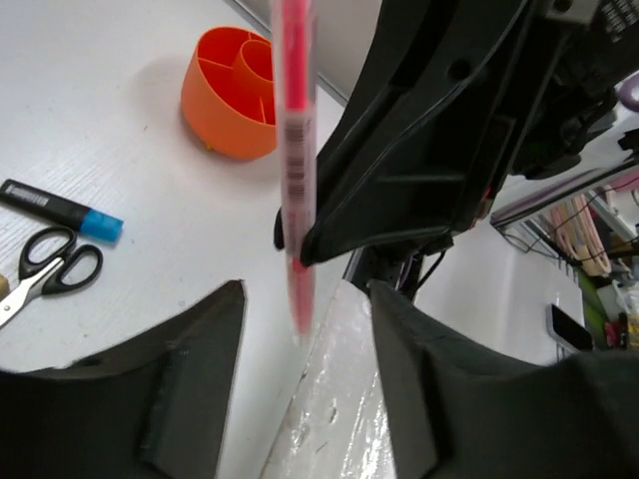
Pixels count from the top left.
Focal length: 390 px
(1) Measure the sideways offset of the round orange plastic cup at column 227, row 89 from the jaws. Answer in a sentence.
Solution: Seen from the wrist camera, the round orange plastic cup at column 227, row 89 is offset from the fingertips by 4.2 inches left.
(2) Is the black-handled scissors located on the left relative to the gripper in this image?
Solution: Yes.
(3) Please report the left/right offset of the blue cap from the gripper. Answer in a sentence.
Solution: Centering the tool tip on the blue cap calls for a sideways translation of 8.3 inches left.
